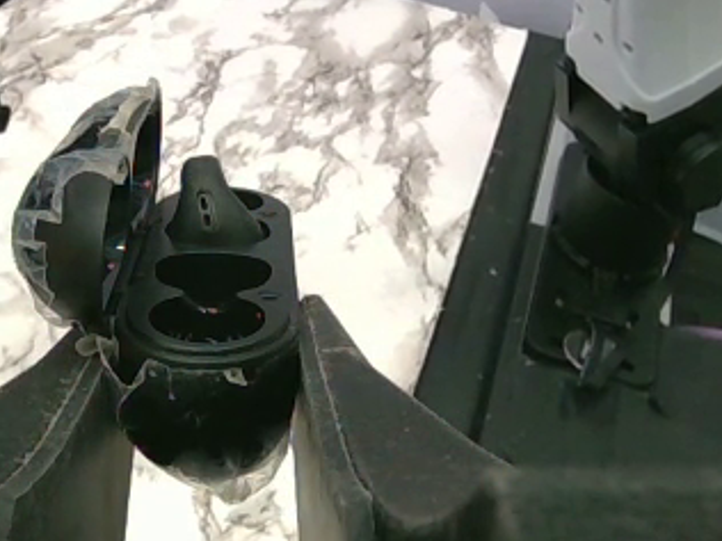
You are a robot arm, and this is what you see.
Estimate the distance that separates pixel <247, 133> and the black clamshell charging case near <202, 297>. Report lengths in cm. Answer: 48.3
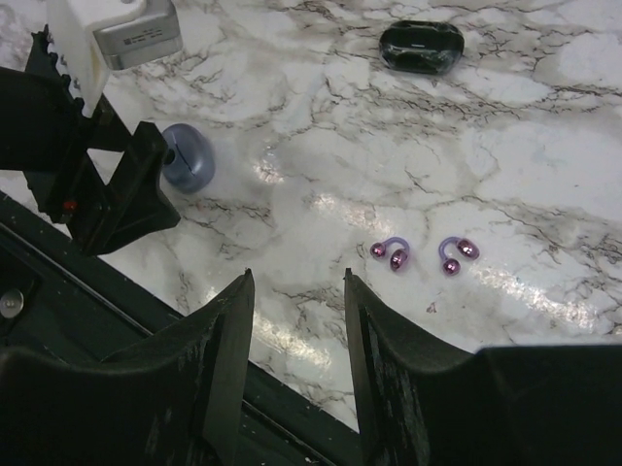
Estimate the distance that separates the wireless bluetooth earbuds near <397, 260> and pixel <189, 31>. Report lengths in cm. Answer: 31.4
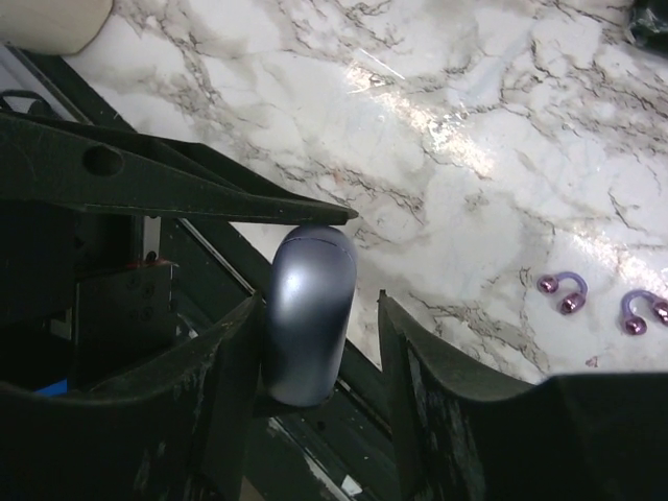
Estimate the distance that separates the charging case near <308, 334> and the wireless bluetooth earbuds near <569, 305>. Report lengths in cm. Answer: 20.8
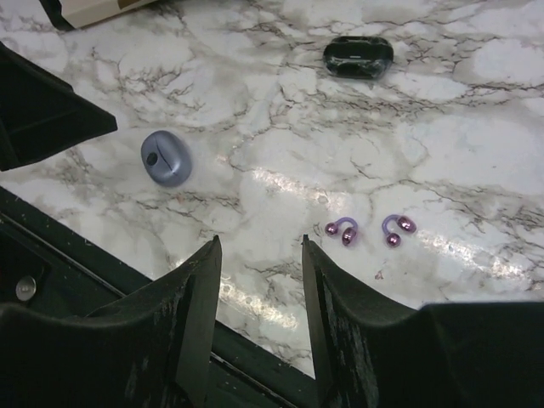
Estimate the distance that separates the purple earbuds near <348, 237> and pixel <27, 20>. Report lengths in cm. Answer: 55.5
